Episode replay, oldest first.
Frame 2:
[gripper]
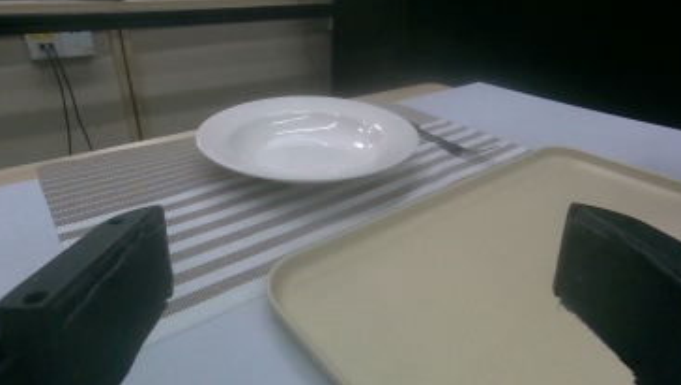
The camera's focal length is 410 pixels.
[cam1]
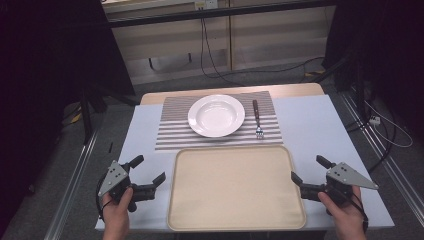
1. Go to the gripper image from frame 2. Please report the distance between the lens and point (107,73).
131.0 centimetres.
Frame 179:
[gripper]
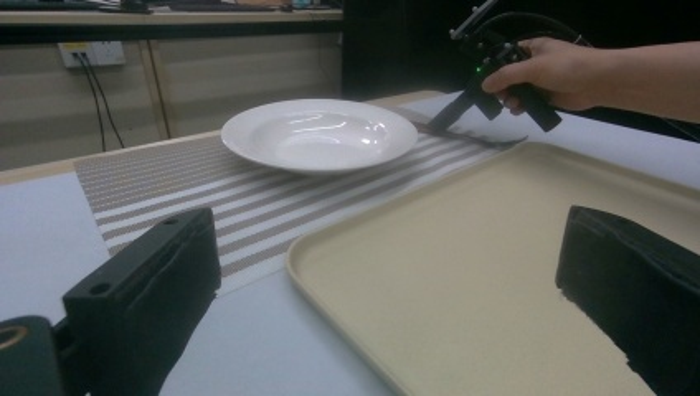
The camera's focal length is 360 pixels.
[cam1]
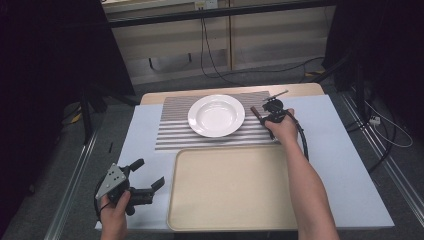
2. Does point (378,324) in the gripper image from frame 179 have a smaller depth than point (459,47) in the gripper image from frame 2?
Yes.
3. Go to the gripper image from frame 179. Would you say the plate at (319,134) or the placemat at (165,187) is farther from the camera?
The plate.
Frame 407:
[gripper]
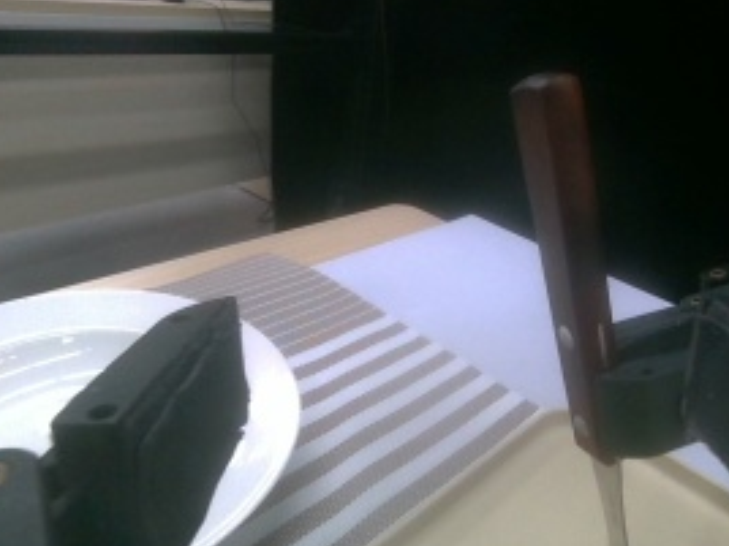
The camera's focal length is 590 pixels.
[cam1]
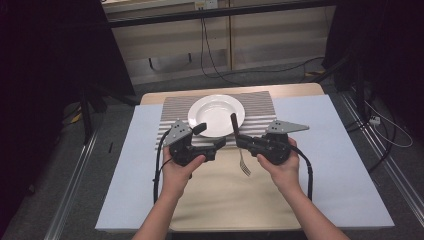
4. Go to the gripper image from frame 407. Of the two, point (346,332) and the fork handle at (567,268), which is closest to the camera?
The fork handle at (567,268).
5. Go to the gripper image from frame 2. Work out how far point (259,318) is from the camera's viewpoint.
23.1 centimetres.
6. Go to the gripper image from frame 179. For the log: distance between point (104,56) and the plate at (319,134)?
115.1 centimetres.
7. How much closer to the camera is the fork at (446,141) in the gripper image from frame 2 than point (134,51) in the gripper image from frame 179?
78.3 centimetres.
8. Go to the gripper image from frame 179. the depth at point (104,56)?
119.4 centimetres.
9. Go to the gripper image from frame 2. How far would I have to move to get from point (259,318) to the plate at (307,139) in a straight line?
25.6 centimetres.
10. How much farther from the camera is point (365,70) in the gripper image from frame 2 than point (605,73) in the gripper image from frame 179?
123.2 centimetres.
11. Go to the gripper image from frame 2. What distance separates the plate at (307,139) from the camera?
45.0 centimetres.
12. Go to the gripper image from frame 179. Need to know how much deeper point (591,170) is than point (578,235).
32.1 centimetres.
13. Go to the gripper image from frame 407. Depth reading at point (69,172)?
145.6 centimetres.
